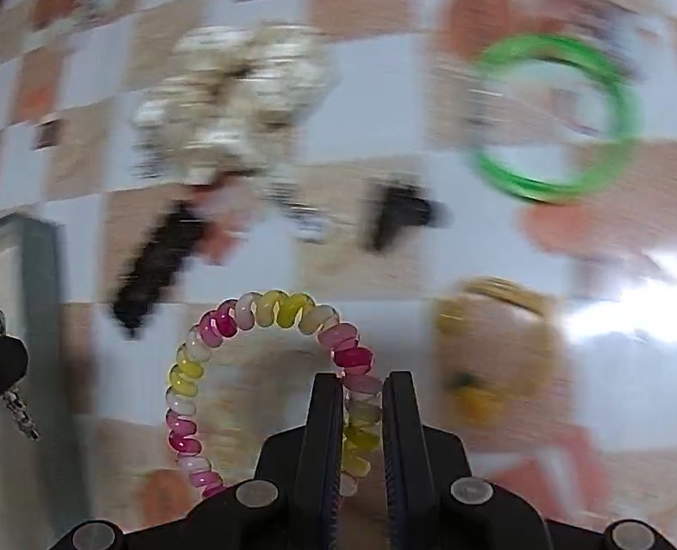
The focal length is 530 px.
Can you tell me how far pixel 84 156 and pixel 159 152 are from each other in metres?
0.065

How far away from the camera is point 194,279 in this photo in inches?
10.57

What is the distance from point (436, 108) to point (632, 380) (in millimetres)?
151

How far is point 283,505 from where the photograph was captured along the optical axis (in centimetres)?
7.7

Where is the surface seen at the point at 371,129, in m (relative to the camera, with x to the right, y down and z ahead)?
(0.015, -0.069, 0.247)

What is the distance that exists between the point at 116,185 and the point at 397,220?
0.175 metres

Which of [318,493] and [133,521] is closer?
[318,493]

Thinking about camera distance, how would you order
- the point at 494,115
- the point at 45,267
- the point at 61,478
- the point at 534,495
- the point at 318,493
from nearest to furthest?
1. the point at 318,493
2. the point at 534,495
3. the point at 494,115
4. the point at 61,478
5. the point at 45,267

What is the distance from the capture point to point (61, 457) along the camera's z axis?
264 mm

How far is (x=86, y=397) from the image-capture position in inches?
11.20

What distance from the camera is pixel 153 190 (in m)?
0.286

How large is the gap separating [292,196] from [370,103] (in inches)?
2.32

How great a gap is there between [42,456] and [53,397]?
0.036 meters

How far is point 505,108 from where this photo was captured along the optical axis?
22.6cm

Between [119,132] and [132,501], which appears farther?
[119,132]

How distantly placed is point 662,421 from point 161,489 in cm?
24.8

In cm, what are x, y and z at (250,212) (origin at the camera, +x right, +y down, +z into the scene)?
(-4.4, -3.1, 26.3)

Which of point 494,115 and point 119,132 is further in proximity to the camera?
point 119,132

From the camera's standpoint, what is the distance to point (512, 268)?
0.711 feet

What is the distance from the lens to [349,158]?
249 millimetres

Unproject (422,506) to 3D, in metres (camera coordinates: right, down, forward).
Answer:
(0.013, 0.036, 0.077)

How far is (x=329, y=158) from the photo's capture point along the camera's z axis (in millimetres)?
252

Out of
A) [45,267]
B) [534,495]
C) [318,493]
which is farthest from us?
[45,267]
